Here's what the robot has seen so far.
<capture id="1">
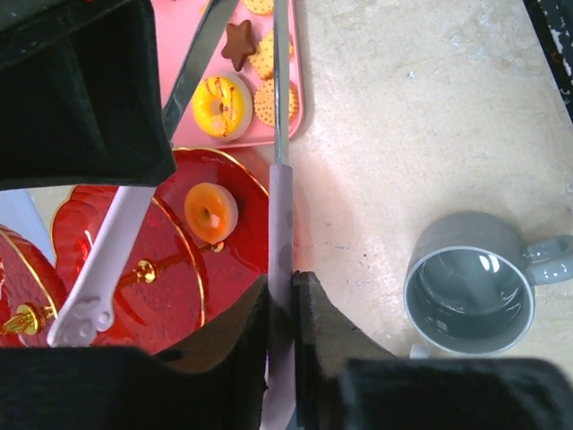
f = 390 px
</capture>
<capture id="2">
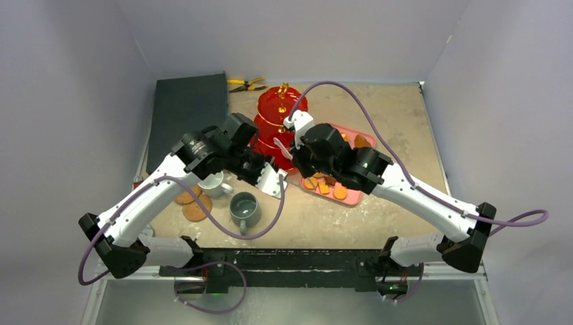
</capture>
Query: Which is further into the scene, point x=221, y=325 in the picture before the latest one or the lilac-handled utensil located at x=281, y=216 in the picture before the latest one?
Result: My answer is the lilac-handled utensil located at x=281, y=216 in the picture before the latest one.
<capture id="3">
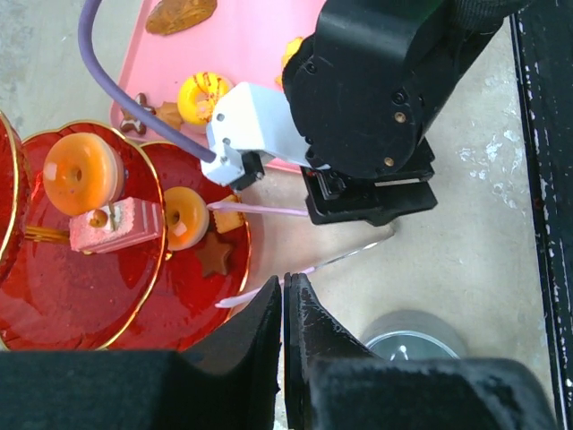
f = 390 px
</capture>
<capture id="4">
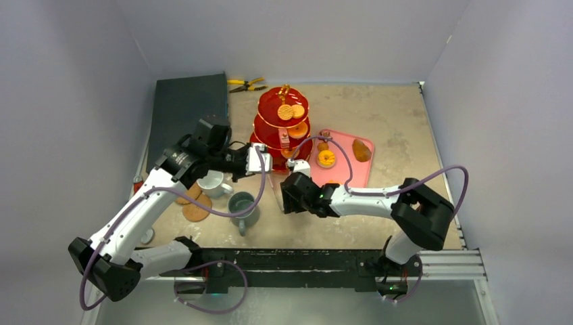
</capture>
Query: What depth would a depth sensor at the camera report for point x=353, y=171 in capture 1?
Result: I'd estimate 15.0 in.
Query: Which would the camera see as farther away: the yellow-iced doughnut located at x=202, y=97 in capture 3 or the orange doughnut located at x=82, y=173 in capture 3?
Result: It would be the yellow-iced doughnut.
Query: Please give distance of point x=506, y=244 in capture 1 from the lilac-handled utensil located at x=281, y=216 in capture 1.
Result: Best guess: 8.9 in.
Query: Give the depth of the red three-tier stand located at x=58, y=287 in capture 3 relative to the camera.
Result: Around 13.4 in.
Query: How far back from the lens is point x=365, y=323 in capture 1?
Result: About 16.2 in.
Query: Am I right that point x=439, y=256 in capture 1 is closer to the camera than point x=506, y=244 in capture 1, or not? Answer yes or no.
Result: No
